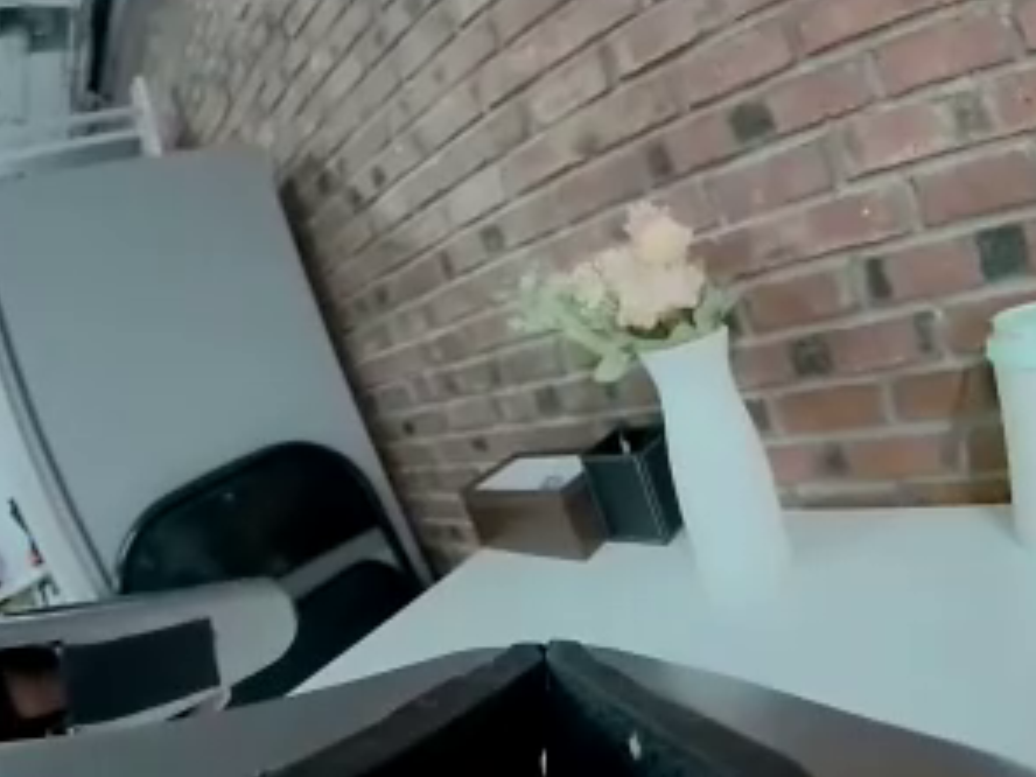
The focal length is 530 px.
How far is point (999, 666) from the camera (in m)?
0.258
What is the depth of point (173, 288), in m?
0.718
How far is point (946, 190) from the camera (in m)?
0.360
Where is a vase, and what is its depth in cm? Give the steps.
Pixel: (726, 498)
Edges: (676, 479), (764, 455)
Apparent span = sqrt((764 - 676)^2 + (479 - 455)^2) = 91 px
True span: about 8.0 cm
Distance = focal length * true span / apparent span = 530 * 8.0 / 91 = 46.6 cm
